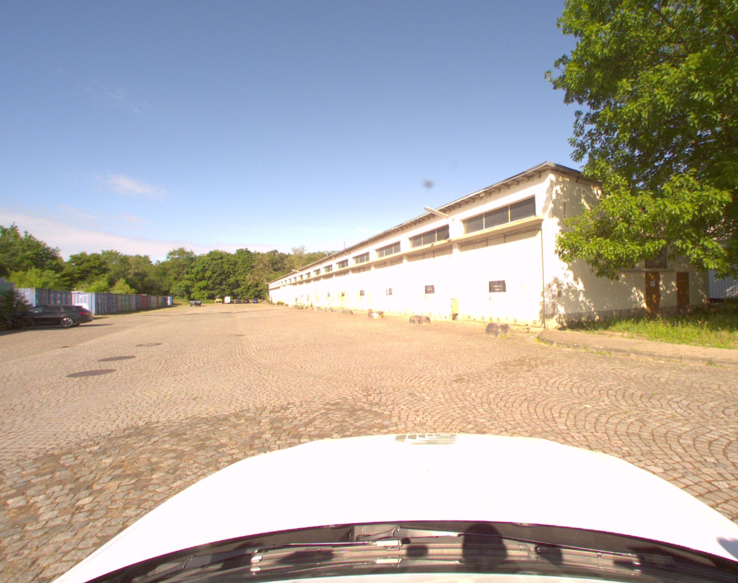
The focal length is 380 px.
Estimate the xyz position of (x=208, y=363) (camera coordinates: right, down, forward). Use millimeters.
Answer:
(-3878, 1766, 10045)

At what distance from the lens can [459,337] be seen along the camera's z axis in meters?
12.0

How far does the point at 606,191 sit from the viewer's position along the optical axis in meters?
8.24

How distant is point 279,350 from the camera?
38.9 feet

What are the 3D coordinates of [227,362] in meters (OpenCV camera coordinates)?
(-3.45, 1.75, 10.10)

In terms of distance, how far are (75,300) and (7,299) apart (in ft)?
58.5

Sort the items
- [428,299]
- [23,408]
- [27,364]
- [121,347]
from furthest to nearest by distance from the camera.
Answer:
1. [428,299]
2. [121,347]
3. [27,364]
4. [23,408]

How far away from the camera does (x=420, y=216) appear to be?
20.7 m

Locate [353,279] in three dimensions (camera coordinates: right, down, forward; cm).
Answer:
(-114, -112, 3489)

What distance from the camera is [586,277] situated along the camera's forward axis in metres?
12.3

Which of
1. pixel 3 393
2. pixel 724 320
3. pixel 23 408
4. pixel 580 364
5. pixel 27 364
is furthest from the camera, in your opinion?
pixel 27 364

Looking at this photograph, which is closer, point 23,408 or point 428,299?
point 23,408

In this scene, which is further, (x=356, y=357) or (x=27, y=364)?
(x=27, y=364)

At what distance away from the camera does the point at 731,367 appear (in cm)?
636

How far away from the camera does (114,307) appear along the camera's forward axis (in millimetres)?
54553

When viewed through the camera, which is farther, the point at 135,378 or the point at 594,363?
the point at 135,378

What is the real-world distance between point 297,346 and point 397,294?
13601 mm

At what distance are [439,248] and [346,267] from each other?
18501 mm

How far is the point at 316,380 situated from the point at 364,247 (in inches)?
964

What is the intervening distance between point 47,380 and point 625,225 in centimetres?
1301

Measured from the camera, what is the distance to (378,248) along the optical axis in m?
28.1

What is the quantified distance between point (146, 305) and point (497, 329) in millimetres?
78714

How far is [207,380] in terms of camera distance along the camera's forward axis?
25.4 feet
